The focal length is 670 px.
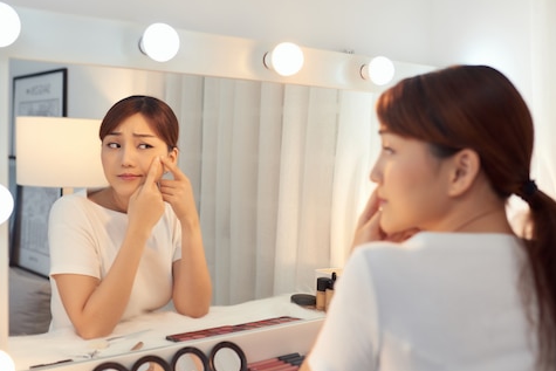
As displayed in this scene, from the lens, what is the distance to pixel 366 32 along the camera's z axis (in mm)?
1833

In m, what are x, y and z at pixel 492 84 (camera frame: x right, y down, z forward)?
(0.28, -0.13, 0.86)

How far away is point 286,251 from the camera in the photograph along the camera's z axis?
1618mm

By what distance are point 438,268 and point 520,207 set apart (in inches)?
43.5

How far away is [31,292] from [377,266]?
2.48 feet

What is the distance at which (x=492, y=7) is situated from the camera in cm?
187

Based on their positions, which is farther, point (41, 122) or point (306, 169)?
point (306, 169)

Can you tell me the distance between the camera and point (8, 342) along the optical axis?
4.09 ft

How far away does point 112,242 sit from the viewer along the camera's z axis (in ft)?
4.38

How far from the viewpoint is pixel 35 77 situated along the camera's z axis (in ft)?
4.04

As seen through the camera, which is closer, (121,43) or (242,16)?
(121,43)

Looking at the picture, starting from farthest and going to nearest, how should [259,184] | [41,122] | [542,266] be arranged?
[259,184]
[41,122]
[542,266]

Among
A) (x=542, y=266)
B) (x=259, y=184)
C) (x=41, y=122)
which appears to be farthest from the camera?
(x=259, y=184)

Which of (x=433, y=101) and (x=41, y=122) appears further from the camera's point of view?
(x=41, y=122)

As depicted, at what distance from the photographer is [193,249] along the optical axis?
1449 millimetres

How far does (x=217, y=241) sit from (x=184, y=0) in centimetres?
54

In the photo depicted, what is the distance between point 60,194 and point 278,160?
528 millimetres

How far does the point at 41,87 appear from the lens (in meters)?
1.24

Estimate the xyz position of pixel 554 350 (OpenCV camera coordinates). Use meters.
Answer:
(0.33, 0.20, 0.80)

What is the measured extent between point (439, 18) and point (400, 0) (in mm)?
150

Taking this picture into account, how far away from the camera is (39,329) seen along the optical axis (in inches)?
50.2

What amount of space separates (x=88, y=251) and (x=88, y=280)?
2.2 inches

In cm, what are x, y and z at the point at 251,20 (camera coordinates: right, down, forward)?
(-6, -39, 160)
